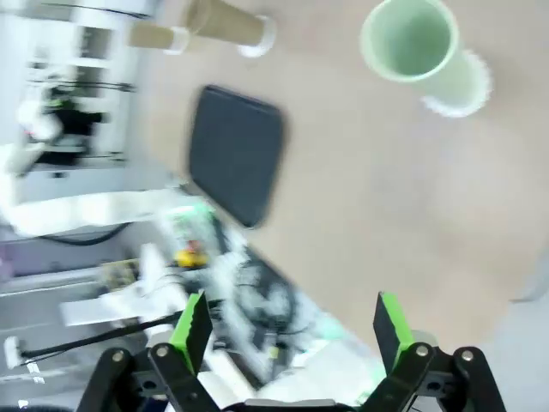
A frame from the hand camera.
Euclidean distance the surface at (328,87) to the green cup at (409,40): 207 mm
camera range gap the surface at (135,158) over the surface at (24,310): 1045 mm
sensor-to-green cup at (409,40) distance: 269 mm
